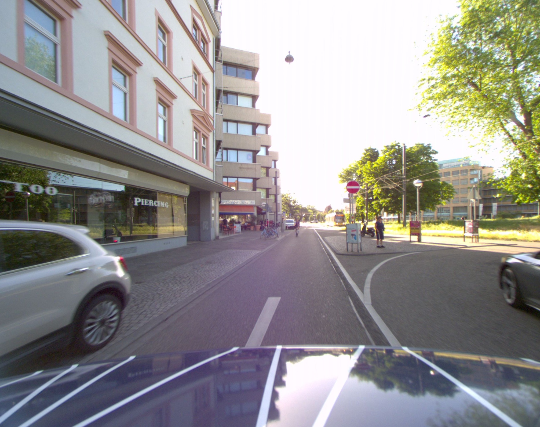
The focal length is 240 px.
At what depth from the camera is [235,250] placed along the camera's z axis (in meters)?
13.4

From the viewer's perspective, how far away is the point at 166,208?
12.2 m

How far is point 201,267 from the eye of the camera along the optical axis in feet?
28.7

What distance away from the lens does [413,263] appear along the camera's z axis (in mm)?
8462

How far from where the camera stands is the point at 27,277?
2684 millimetres

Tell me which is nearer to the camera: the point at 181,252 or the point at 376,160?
the point at 181,252

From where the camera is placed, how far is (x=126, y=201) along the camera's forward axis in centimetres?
1270

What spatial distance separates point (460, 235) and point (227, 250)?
61.2ft

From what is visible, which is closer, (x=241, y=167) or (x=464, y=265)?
(x=464, y=265)

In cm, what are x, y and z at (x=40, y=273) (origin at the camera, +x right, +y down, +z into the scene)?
(-256, 67, 281)

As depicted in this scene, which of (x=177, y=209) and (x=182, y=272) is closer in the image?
(x=182, y=272)

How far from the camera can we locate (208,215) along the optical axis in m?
17.5

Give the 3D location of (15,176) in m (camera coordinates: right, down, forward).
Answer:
(-10.37, -1.50, 10.51)

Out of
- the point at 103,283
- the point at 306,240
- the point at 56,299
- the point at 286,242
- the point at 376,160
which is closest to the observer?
the point at 56,299

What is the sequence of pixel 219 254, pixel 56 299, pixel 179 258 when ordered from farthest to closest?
pixel 219 254, pixel 179 258, pixel 56 299

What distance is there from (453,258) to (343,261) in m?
4.23

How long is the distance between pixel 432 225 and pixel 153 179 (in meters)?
29.9

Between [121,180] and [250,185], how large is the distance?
26.6m

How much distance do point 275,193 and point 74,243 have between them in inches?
2081

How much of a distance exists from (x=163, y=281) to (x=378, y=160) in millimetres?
45539

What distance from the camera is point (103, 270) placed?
10.6 feet

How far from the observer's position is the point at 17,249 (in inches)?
96.8

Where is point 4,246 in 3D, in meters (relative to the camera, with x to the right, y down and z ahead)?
(-2.46, 0.32, 2.37)
